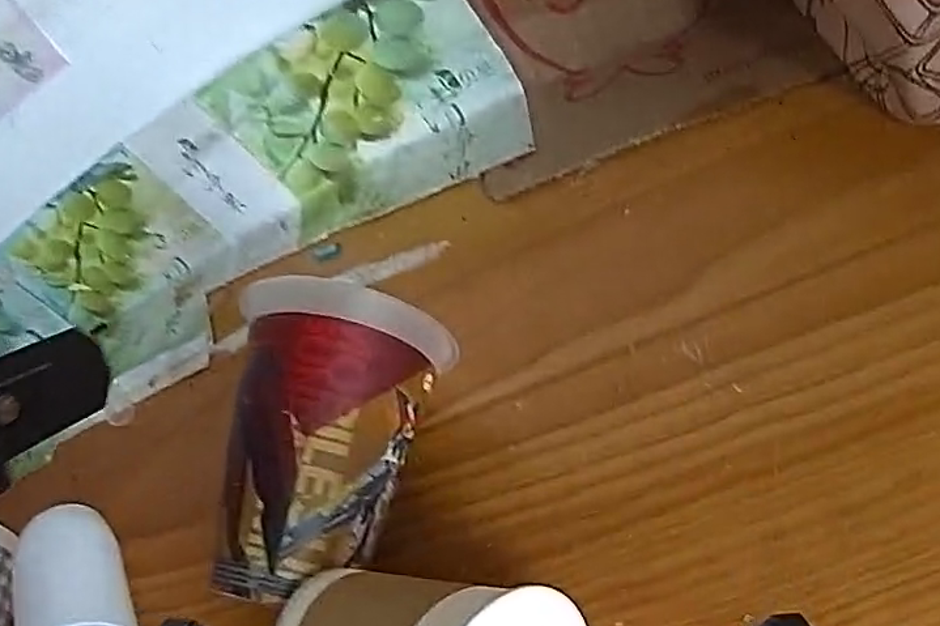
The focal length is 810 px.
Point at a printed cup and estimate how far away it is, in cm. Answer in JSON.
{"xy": [340, 369], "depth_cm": 26.8}
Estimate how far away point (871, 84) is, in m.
0.312
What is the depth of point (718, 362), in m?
0.286
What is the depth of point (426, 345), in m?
0.290
